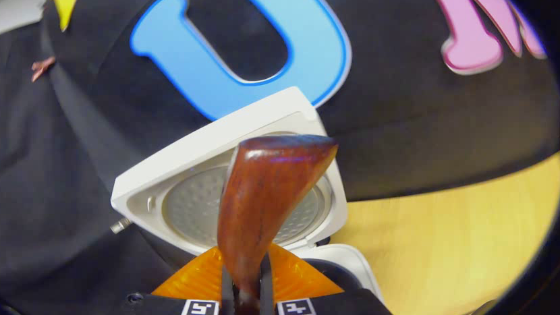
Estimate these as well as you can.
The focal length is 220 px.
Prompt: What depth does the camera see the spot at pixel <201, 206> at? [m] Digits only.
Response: 0.194

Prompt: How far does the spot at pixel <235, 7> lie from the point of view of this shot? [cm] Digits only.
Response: 20.4

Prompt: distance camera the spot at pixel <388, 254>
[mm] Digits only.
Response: 368

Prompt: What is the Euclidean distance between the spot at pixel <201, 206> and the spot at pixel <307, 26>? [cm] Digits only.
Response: 25.4

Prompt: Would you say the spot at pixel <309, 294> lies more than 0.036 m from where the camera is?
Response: Yes.

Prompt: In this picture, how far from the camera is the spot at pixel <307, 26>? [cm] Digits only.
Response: 21.1

